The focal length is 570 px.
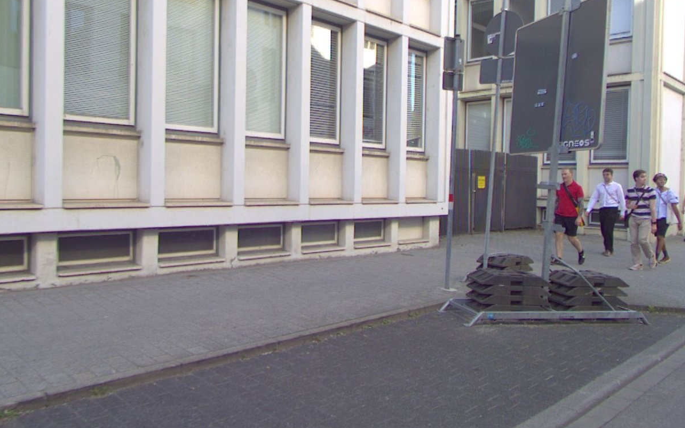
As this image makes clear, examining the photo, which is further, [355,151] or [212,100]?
[355,151]

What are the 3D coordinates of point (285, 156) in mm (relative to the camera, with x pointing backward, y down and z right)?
(-8833, -866, -891)

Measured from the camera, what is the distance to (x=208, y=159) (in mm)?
7708

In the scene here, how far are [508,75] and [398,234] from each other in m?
3.85

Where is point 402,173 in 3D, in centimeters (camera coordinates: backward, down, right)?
(-1073, -74, 109)

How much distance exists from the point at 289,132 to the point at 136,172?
2.73m

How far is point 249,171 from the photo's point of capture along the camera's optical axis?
8.26 metres

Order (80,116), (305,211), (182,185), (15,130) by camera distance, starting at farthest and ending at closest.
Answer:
(305,211) > (182,185) > (80,116) > (15,130)

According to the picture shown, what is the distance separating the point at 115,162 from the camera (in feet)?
21.8

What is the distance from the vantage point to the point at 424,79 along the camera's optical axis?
11.7m

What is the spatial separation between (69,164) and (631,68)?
14775 millimetres

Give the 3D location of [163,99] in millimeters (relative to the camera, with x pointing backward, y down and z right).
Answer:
(-6853, -1371, -2238)

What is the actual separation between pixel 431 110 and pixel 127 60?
663 centimetres

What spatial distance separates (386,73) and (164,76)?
16.4 ft

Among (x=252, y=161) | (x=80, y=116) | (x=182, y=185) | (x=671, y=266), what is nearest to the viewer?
(x=80, y=116)

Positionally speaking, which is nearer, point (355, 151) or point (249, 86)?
point (249, 86)

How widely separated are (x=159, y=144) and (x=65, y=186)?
48.5 inches

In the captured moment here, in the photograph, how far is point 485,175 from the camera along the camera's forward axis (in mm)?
14921

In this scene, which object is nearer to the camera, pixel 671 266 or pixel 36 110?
pixel 36 110

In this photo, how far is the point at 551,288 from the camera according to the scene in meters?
6.92

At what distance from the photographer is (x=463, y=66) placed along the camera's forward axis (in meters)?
7.67

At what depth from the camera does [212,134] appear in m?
7.78

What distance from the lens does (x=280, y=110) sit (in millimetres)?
8770
